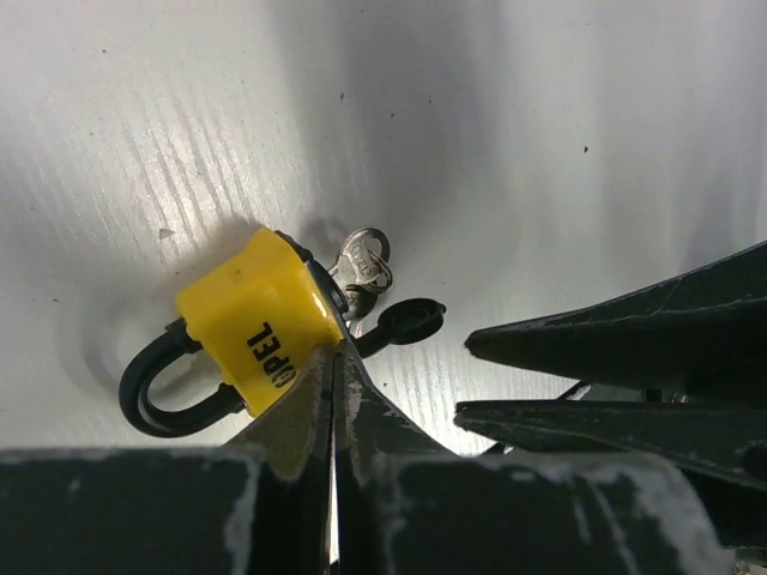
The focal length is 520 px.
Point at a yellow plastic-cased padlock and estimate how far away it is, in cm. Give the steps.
Pixel: (257, 312)
Opposite edges: (213, 358), (314, 278)
Size in the image = sqrt((314 - 213)^2 + (358 - 278)^2) = 129 px
Actual size ≈ 3.4 cm
Depth = focal length * actual size / size in the image = 520 * 3.4 / 129 = 13.7 cm
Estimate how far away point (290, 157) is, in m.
0.160
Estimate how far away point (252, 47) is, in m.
0.146
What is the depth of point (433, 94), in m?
0.182
